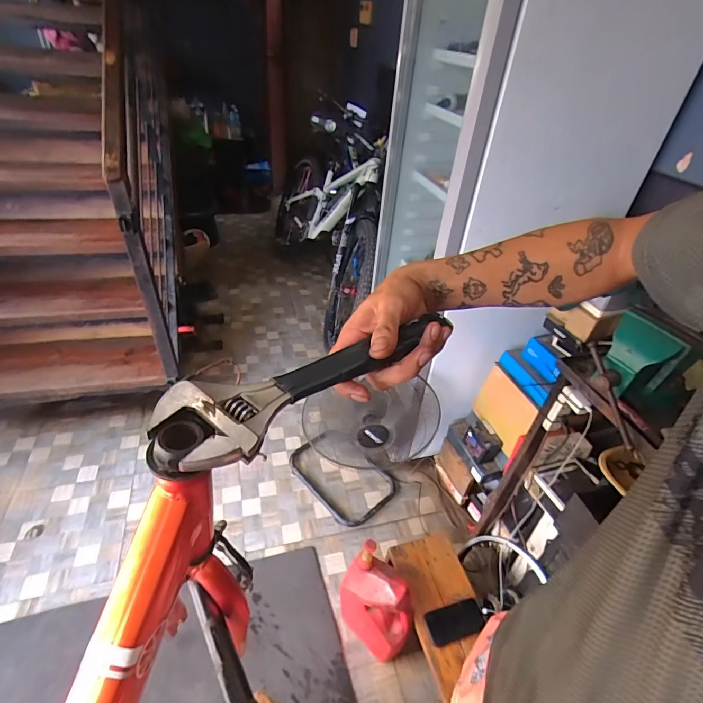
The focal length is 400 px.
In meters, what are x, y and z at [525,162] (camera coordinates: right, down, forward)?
(0.490, -0.532, 1.132)

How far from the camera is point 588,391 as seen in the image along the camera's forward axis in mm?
861

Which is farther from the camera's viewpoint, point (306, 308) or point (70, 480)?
point (306, 308)

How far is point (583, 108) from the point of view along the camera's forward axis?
1.01 m

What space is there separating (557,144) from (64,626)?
1988mm

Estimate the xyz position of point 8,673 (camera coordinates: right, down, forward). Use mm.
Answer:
(-931, 875, 1091)

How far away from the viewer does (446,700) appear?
0.96 m

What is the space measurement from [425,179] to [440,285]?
0.93 m

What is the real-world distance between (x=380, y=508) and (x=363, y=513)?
0.230 ft

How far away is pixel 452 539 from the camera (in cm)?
156.7

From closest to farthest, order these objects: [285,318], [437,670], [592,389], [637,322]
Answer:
[637,322], [592,389], [437,670], [285,318]

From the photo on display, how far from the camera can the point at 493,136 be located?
40.16 inches

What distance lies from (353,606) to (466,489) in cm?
61.7

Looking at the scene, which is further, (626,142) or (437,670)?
(626,142)

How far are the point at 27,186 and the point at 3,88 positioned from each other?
2.429 ft

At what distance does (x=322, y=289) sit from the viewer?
274.8 centimetres

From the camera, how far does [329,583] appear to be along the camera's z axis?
1.38 metres

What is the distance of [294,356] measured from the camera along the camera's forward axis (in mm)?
2169

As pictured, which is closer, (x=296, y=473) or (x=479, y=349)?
(x=479, y=349)

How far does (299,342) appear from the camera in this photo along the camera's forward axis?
232.8 cm

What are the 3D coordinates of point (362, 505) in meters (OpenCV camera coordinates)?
(0.045, 0.613, 1.596)

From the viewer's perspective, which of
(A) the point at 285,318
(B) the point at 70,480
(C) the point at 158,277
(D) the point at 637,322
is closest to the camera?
(D) the point at 637,322

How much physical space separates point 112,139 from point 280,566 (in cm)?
142.3
